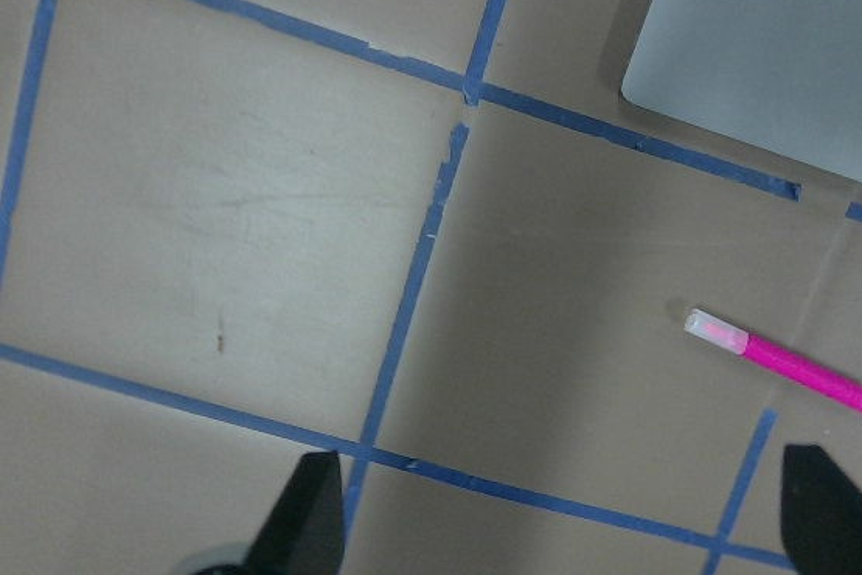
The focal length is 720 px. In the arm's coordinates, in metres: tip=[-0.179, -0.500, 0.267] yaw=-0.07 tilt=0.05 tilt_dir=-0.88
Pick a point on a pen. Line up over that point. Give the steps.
Pen: pixel (782, 359)
Spot straight below the gripper: (509, 232)
Gap right in the picture ≈ 0.167 m
Gap up in the picture ≈ -0.084 m
Picture right, in the arm's axes = (cos(yaw), sin(yaw)) = (cos(-0.07), sin(-0.07)) = (0.998, -0.070)
Picture up, in the arm's axes = (-sin(yaw), cos(yaw)) = (0.070, 0.998)
Move = gap right × picture right + gap up × picture up = 0.167 × (0.998, -0.070) + (-0.084) × (0.070, 0.998) = (0.161, -0.096) m
Target = tip + move = (-0.179, -0.500) + (0.161, -0.096) = (-0.018, -0.596) m
Length of the move = √(0.161² + (-0.096)²) = 0.187 m
Already lined up (within 0.02 m)? 0.187 ≥ 0.02, so no
